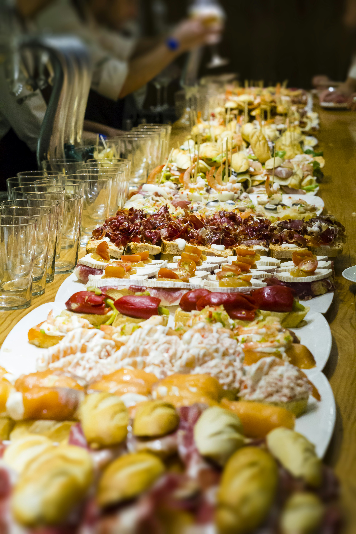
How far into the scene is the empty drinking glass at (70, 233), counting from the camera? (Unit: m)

About 0.913 metres

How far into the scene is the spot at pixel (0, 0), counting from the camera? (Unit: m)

About 0.543 metres

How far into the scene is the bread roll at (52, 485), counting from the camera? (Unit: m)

About 0.502 metres

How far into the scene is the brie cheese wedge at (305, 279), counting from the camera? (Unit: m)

About 0.844 metres

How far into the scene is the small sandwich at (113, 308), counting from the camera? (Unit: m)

About 0.781 metres

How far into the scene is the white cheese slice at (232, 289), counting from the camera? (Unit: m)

About 0.801 metres

